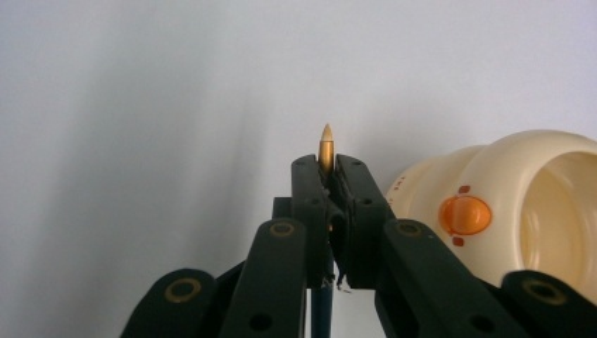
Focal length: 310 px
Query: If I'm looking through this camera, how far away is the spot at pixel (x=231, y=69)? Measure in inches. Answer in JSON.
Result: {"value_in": 8.1}
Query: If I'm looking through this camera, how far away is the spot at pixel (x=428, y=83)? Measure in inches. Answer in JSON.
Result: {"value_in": 9.4}
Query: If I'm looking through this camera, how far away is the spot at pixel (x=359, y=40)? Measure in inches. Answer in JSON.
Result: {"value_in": 9.1}
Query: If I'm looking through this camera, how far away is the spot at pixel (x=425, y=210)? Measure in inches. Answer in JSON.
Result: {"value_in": 6.3}
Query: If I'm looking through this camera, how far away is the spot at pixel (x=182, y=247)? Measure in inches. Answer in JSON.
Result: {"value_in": 7.2}
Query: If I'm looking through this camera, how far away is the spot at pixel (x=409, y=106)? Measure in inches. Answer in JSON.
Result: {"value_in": 9.1}
